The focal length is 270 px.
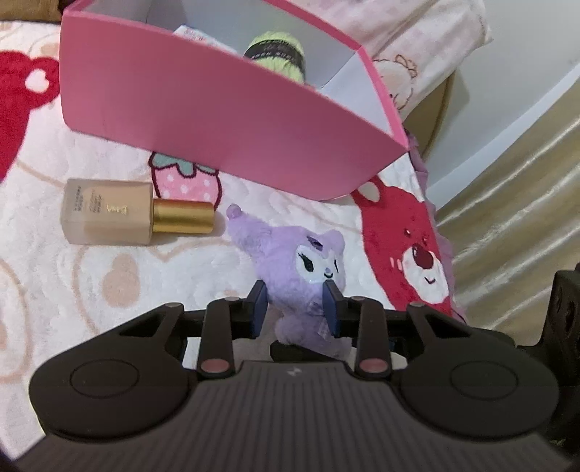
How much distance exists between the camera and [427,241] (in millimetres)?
356

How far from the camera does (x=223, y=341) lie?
0.233 ft

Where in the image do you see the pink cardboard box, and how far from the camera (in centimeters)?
(217, 120), 17.7 centimeters

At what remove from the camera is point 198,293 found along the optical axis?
0.565 ft

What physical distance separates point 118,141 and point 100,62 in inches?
3.08

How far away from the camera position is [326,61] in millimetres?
319

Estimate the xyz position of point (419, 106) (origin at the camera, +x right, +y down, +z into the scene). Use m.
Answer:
(0.295, -0.284, 0.541)

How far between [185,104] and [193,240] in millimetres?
97

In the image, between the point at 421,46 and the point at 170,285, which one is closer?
the point at 170,285

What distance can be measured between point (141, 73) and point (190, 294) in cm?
14.9

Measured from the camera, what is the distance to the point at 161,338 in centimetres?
6.8

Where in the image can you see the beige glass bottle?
(108, 214)

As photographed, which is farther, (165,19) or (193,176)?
(165,19)

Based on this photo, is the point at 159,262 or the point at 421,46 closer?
the point at 159,262

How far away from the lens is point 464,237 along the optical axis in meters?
0.60

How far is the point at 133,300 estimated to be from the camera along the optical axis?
14.5 cm

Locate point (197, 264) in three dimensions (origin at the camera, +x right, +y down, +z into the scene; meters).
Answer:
(-0.068, 0.026, 0.181)

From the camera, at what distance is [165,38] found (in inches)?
4.45

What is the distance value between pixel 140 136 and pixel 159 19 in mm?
205
